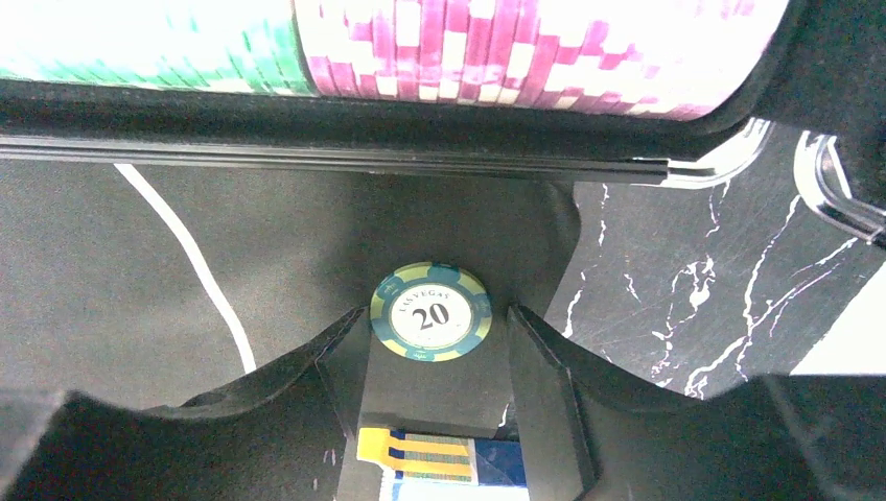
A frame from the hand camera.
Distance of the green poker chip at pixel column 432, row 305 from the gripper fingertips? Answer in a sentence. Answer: Measured from the fingertips, the green poker chip at pixel column 432, row 305 is 0.6 centimetres away.
